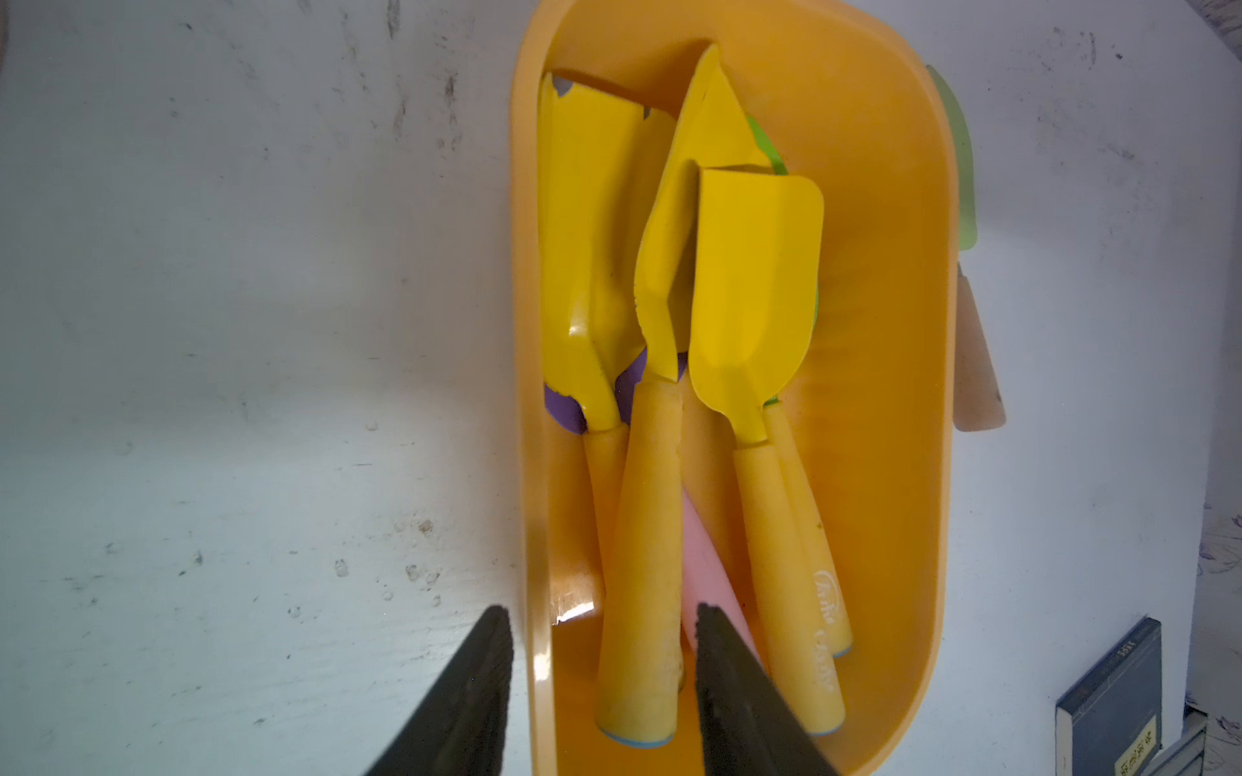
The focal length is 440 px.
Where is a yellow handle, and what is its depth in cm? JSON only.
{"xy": [799, 653], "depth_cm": 16.7}
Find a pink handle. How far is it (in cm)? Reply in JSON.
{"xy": [705, 580], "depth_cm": 16.7}
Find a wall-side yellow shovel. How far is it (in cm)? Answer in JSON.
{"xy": [761, 214], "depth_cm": 15.2}
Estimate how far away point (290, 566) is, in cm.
13.9
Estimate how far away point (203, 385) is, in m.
0.128
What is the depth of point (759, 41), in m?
0.142
